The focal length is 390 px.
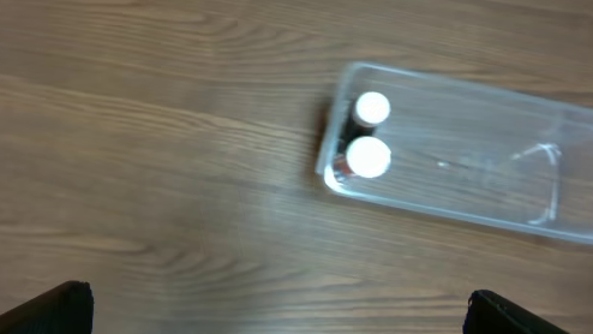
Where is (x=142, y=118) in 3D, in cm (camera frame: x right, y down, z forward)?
(-18.2, -5.7, 45.1)

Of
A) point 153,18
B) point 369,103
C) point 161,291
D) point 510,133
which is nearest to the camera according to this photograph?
point 369,103

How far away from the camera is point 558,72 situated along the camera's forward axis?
517mm

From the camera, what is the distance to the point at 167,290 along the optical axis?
0.434 metres

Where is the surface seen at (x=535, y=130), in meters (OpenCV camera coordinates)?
(0.302, -0.046, 0.505)

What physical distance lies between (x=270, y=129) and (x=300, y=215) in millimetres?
108

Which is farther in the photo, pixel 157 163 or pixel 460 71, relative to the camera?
pixel 460 71

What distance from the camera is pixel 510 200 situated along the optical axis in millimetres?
491

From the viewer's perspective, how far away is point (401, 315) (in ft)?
1.515

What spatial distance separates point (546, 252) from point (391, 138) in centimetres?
23.6

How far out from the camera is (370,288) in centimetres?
46.1

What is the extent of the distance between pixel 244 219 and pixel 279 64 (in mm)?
192

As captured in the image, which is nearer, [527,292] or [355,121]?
[355,121]

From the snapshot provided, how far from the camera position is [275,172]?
46.2 centimetres

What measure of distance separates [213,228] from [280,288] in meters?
0.104

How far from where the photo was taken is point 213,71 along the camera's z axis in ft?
1.528

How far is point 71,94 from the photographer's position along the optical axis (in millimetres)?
444

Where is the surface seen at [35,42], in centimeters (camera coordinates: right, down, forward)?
(-31.1, -14.8, 44.5)

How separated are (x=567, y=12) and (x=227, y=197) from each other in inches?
19.87

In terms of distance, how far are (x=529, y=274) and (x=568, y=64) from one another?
27.5 cm

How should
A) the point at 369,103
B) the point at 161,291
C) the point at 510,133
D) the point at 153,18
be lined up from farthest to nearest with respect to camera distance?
the point at 510,133
the point at 153,18
the point at 161,291
the point at 369,103

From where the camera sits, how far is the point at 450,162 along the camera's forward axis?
19.19 inches
